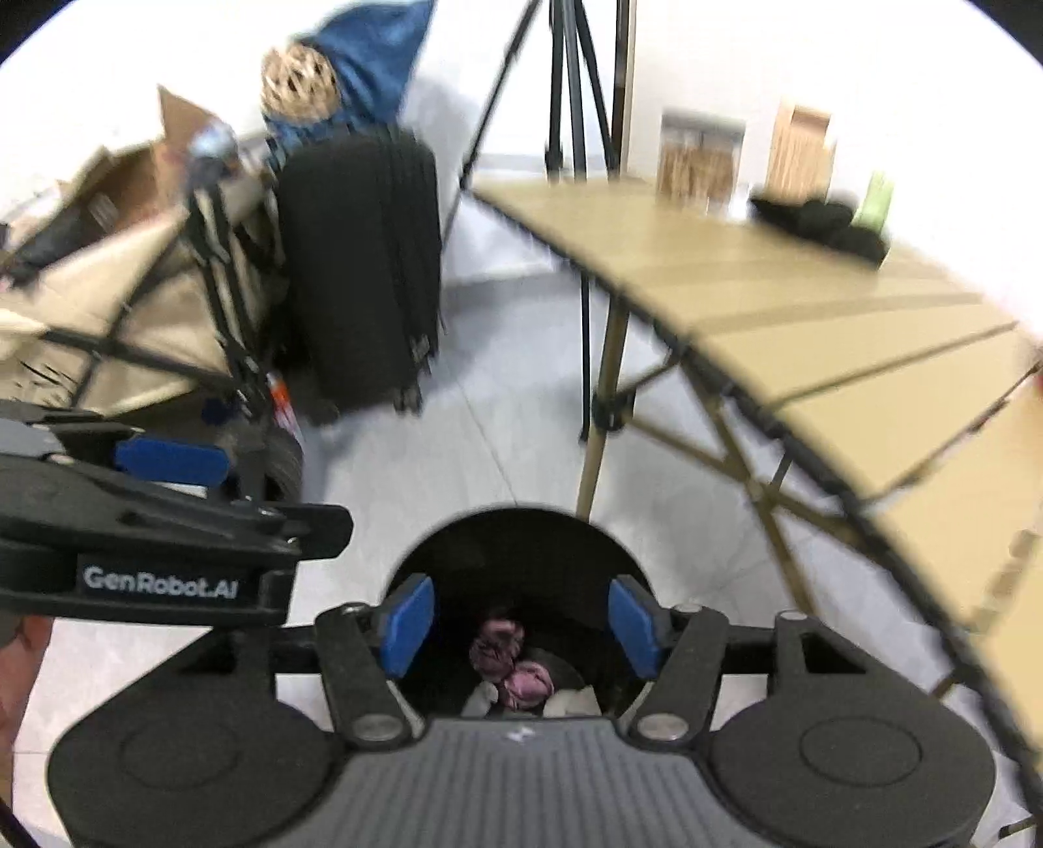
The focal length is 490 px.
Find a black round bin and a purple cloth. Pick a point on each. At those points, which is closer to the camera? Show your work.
Black round bin: at (541, 569), depth ≈ 48.7 cm
Purple cloth: at (497, 643), depth ≈ 54.3 cm
Compare the depths: 48.7 < 54.3
Closer: black round bin
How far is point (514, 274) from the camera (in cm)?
125.5
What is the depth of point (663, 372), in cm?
48.7
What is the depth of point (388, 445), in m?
0.890
